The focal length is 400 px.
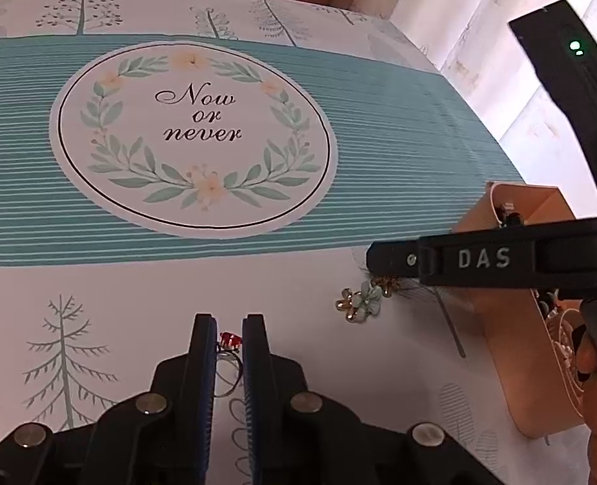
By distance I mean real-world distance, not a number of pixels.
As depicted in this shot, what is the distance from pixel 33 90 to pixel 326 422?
0.919ft

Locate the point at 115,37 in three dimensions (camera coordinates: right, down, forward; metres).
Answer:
(-0.153, -0.178, 0.283)

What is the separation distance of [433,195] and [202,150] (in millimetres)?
181

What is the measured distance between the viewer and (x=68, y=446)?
0.213ft

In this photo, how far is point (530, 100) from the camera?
0.449 metres

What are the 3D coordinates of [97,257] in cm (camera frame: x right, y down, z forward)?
(-9.9, 0.8, 17.8)

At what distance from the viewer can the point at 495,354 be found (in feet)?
0.765

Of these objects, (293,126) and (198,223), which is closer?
(198,223)

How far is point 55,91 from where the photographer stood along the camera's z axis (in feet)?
0.745

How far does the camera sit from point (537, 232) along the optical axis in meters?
0.107

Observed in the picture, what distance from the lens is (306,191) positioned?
254 mm

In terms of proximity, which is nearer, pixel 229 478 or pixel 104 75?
pixel 229 478

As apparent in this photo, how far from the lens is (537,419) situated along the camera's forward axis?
197mm

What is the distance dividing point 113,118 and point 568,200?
1.745ft

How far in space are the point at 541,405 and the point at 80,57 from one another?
1.344ft

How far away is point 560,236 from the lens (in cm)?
10.2

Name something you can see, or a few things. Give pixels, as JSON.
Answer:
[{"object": "red-stoned ring", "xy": [228, 351]}]

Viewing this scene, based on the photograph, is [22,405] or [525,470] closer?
[22,405]
